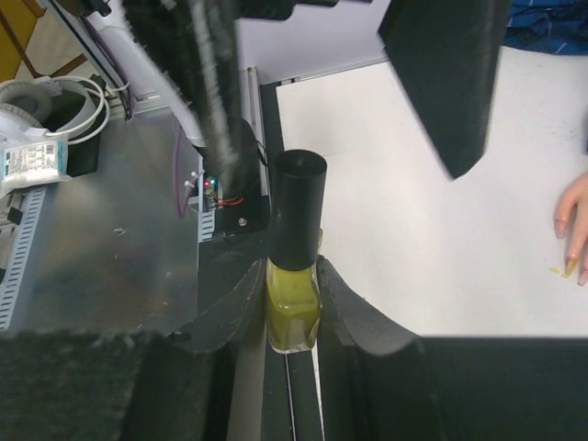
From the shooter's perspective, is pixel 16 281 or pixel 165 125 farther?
pixel 165 125

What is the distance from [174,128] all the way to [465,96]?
2.360 feet

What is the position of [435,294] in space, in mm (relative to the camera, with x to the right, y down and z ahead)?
(195, 97, 498)

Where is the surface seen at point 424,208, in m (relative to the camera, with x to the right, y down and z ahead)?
(0.203, -0.026, 0.562)

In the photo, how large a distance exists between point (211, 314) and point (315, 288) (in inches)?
1.45

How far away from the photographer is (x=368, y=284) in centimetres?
52.2

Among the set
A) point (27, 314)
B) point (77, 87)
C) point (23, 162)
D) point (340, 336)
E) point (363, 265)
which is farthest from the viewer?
point (77, 87)

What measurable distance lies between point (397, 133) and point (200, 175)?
1.208ft

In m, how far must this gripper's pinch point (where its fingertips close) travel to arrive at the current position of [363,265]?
0.40

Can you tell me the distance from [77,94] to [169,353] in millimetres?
932

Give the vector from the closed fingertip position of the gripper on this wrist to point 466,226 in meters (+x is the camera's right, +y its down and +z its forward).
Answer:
(0.259, -0.015, 0.387)

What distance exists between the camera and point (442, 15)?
0.12 m

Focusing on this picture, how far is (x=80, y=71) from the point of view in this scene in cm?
226.3

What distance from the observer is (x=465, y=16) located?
112 millimetres

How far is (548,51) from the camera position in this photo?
660 millimetres

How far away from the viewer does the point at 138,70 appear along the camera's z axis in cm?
75.7

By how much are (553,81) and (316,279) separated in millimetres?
738

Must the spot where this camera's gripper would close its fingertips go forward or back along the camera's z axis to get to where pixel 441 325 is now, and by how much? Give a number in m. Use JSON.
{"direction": "forward", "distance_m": 0.329}

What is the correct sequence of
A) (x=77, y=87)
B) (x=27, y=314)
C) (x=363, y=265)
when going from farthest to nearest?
1. (x=77, y=87)
2. (x=27, y=314)
3. (x=363, y=265)

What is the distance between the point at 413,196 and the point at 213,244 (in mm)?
335

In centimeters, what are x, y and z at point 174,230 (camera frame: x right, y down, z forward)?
(-21.0, 0.9, 62.3)

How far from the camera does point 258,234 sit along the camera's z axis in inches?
23.07

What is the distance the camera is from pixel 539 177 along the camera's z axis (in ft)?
1.81

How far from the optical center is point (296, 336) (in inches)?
4.53

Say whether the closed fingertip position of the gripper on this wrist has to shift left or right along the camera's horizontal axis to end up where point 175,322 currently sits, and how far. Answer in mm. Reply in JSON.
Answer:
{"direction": "left", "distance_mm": 179}

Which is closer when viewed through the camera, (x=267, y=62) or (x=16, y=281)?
(x=16, y=281)

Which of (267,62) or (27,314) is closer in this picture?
(27,314)
